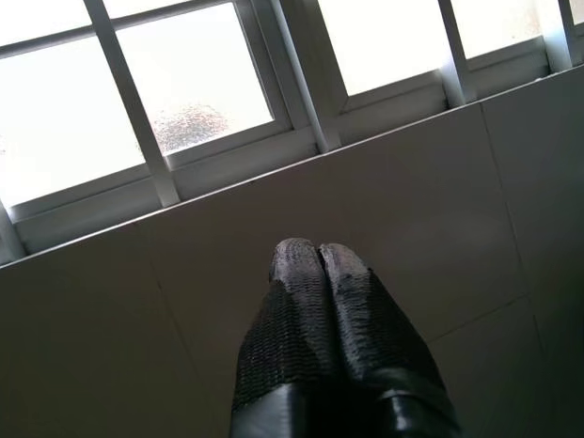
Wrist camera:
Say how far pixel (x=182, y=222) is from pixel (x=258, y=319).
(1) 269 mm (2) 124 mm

1

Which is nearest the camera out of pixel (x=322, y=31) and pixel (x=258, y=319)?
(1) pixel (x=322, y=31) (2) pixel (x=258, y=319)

2

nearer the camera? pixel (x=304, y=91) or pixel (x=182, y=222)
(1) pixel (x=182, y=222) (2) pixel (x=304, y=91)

1

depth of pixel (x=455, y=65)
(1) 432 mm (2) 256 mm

1

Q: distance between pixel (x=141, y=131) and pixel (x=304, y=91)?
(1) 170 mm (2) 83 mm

1

